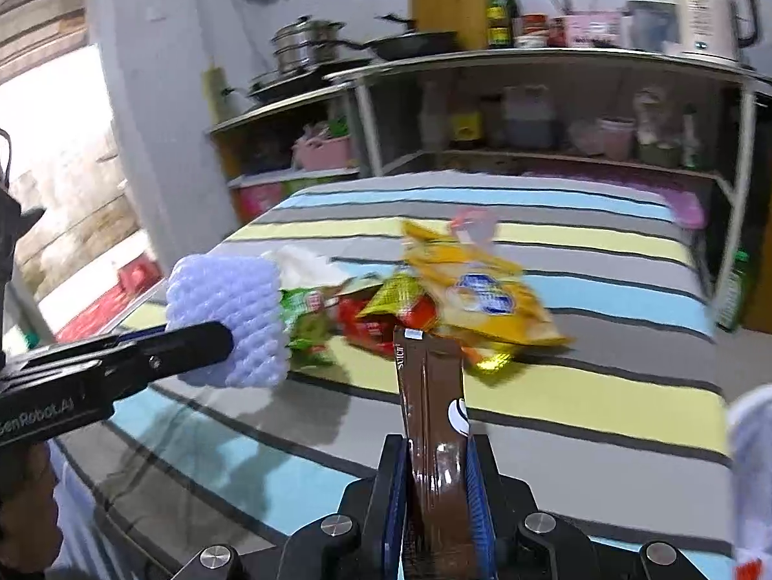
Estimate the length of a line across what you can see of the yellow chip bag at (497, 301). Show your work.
Physical span ≈ 10.4 cm
Edge pixels: (407, 262), (556, 327)
Span in the image = √((556 - 407)² + (327 - 262)²) = 163 px
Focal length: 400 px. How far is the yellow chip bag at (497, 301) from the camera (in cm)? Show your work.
Distance = focal length × physical span / span in the image = 400 × 10.4 / 163 = 25.5 cm
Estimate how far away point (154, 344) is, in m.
0.13
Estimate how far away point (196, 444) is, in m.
0.22
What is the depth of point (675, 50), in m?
0.60
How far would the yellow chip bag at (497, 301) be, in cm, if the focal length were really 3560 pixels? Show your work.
Distance = focal length × physical span / span in the image = 3560 × 10.4 / 163 = 227.1 cm
